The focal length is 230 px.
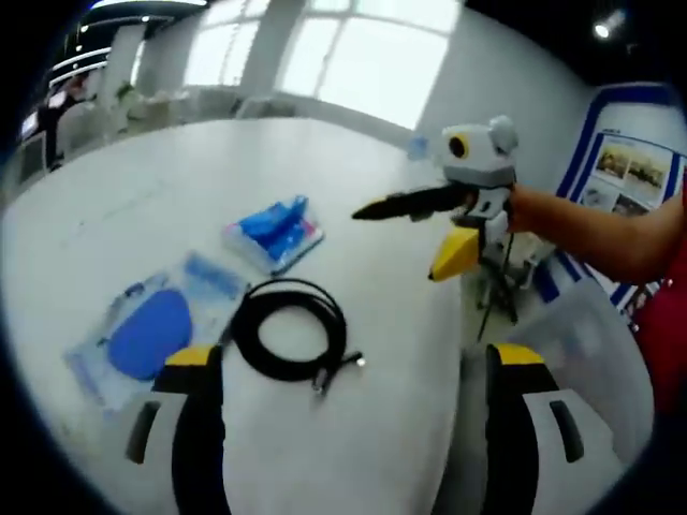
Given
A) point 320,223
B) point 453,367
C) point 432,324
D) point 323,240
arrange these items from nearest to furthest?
point 453,367, point 432,324, point 323,240, point 320,223

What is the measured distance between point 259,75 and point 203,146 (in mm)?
2560

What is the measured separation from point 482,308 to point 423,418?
5.528 feet

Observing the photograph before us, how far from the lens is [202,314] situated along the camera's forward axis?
0.571ft

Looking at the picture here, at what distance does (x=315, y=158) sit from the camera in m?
0.696

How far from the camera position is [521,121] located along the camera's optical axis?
1.484 m

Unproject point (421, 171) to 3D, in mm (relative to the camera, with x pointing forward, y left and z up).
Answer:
(1151, -375, 442)

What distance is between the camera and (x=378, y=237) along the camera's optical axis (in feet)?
1.335

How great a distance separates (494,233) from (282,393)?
22.1cm

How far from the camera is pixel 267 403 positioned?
0.475 feet

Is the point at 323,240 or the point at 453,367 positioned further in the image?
the point at 323,240

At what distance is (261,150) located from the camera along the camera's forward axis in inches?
24.38

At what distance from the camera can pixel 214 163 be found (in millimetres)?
457

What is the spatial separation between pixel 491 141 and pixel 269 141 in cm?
78.1

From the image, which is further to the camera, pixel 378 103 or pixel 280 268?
pixel 378 103

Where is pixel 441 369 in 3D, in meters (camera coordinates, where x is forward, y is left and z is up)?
(0.221, -0.102, -0.134)

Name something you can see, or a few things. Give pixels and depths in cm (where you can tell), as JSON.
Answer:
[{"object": "coiled black cable", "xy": [290, 330]}, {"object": "white worktop", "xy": [129, 204]}, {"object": "blue packet", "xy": [274, 229], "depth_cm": 28.6}, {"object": "blue disc", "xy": [149, 333]}]

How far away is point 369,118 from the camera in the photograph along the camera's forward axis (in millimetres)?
2051
